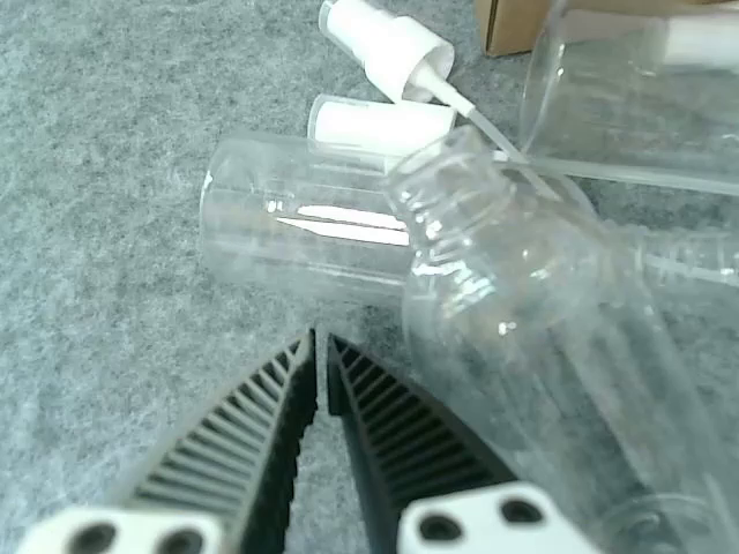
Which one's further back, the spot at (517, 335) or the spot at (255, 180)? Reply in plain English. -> I think the spot at (255, 180).
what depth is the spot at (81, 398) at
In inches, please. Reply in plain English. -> Roughly 6.5 inches.
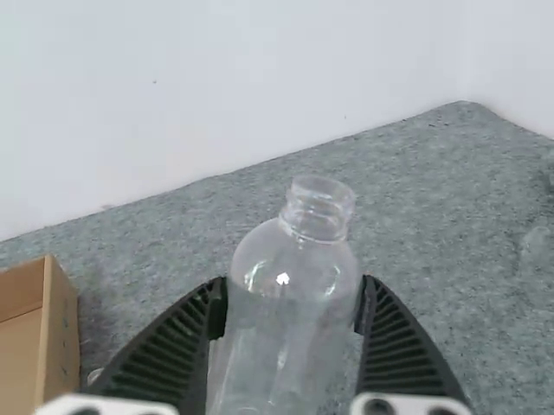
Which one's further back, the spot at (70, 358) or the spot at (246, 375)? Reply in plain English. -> I think the spot at (70, 358).
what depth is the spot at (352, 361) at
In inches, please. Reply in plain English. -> Roughly 9.9 inches.
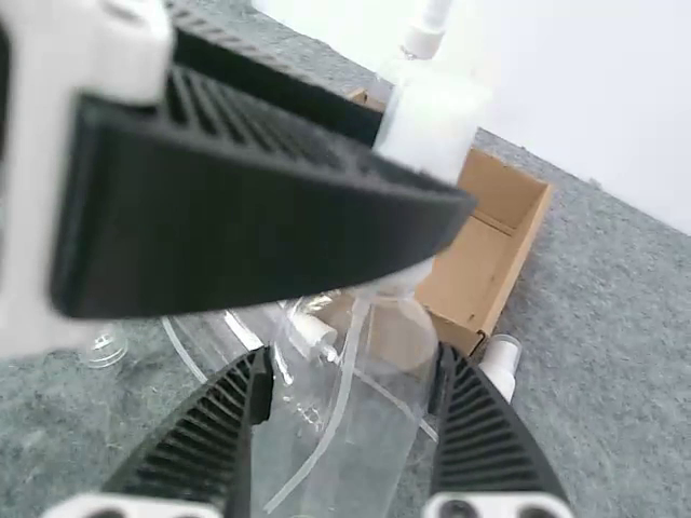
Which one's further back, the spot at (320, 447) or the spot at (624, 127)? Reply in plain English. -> I think the spot at (624, 127).
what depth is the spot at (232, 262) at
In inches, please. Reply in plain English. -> Roughly 2.4 inches.
